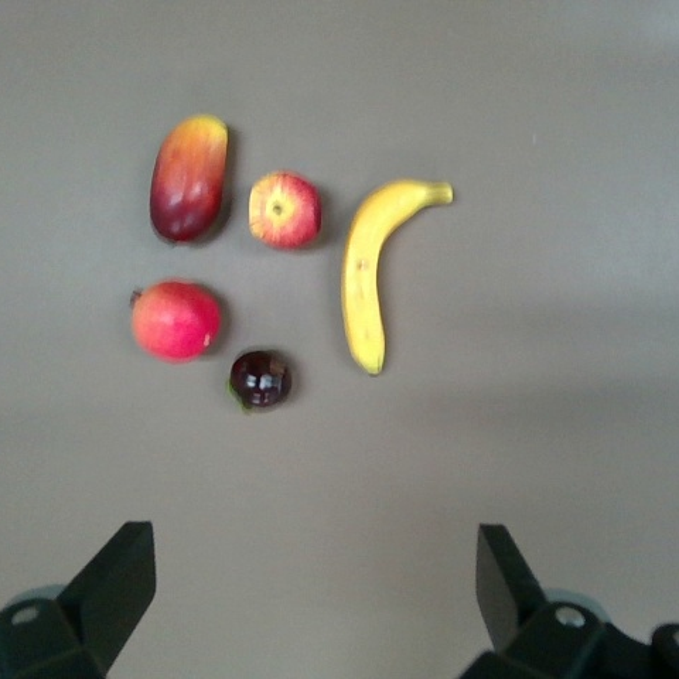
(1) Keeping the banana visible while masking the apple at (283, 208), from which side of the image should a card slide in: right or left? Return JSON.
Solution: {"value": "left"}
(2) If the image were flipped horizontally, which would be further left, the apple or the banana? Return JSON.
Solution: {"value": "the banana"}
